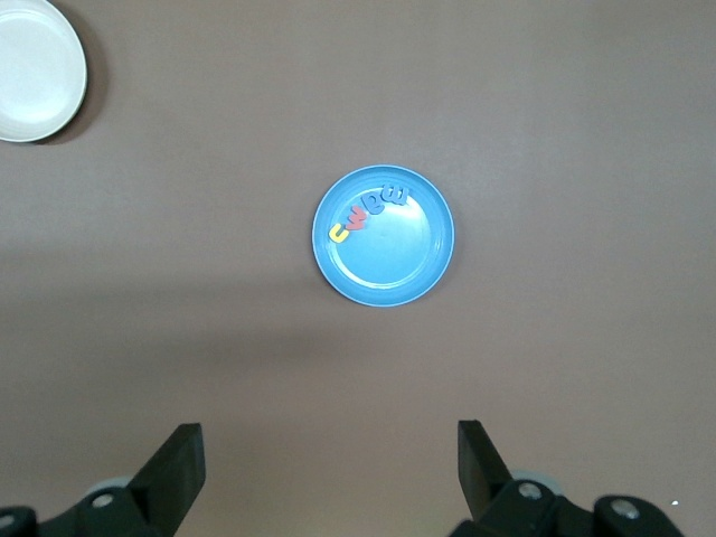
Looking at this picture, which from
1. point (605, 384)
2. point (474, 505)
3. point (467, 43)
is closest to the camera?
point (474, 505)

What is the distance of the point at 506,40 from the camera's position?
593 millimetres

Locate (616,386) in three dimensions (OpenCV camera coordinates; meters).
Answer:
(0.386, 0.175, 0.645)

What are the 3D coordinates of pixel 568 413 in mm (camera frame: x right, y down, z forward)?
(315, 217, 651)

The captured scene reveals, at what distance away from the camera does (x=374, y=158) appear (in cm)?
61.4

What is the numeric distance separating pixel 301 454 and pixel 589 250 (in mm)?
526

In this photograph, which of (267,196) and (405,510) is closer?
(267,196)

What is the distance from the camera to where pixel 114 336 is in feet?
2.124

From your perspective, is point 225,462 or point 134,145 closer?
point 134,145

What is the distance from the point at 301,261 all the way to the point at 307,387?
0.191 m

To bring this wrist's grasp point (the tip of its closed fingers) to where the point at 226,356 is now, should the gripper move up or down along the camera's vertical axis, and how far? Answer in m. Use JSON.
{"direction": "down", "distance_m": 0.069}

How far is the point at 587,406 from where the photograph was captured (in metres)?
0.649

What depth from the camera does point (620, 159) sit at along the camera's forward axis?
60.8cm

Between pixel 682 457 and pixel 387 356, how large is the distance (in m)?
0.480

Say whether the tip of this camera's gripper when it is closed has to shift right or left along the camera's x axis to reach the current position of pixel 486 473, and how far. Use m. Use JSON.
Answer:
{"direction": "right", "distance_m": 0.044}

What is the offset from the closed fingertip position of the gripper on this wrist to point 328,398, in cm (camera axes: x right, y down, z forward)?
(-3.8, 13.4, 48.9)

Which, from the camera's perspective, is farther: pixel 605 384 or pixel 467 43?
pixel 605 384

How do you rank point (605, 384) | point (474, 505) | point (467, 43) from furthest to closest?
point (605, 384) > point (467, 43) > point (474, 505)

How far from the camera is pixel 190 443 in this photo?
0.137m

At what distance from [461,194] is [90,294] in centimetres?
56.7

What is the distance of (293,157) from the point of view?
61.5 cm

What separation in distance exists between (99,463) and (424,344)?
0.540 metres

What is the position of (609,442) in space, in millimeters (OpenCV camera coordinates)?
(380, 263, 655)

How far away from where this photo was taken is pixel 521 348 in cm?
64.1

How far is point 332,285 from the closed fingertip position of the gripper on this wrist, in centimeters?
44.9

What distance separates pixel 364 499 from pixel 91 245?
56.3 centimetres

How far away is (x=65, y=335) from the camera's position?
2.126 feet
